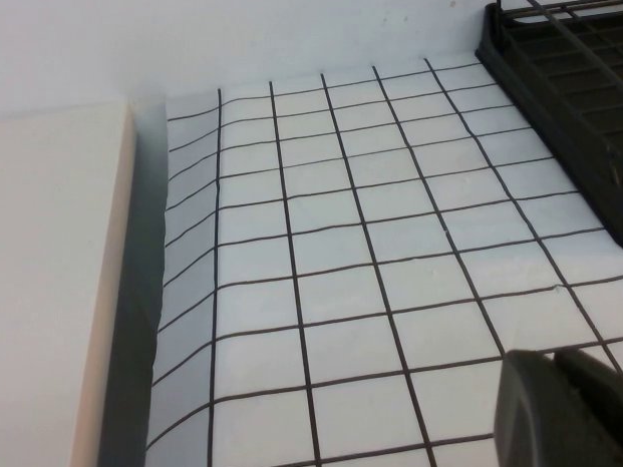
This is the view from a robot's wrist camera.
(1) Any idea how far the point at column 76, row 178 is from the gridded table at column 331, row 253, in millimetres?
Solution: Approximately 234 mm.
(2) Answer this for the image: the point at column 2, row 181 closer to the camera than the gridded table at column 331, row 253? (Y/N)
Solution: N
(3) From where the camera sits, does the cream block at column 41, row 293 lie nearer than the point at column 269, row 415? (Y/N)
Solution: N
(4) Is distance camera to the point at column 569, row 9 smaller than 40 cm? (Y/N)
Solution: N
